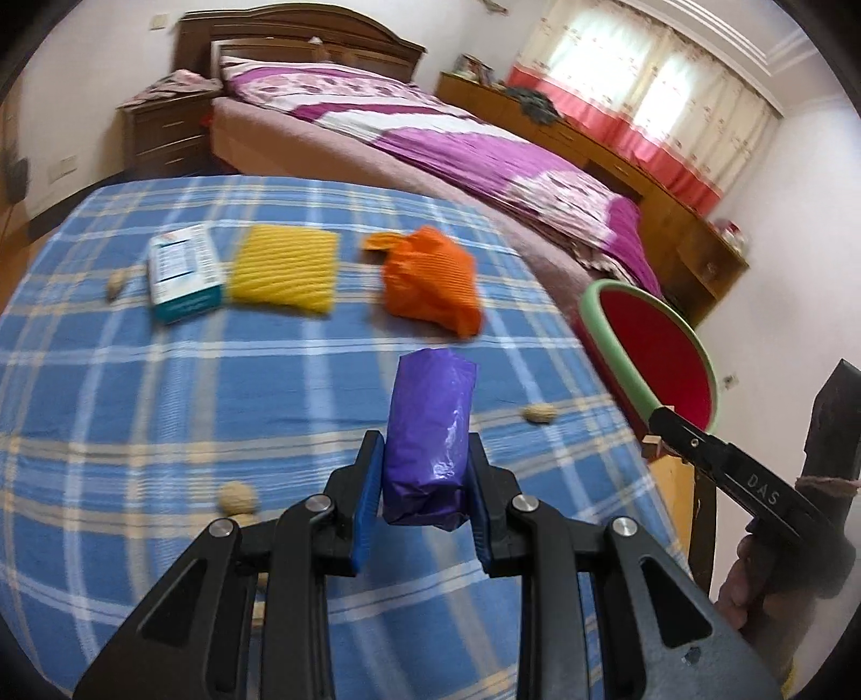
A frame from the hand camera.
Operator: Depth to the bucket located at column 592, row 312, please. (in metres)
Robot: 0.307 metres.
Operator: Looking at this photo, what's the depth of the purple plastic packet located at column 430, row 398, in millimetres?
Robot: 121 millimetres.
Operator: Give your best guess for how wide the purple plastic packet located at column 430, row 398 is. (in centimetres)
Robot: 2.9 centimetres.
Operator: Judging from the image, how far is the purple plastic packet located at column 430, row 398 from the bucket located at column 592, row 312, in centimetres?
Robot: 25.8 centimetres.
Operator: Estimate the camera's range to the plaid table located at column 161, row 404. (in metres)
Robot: 0.137 metres.
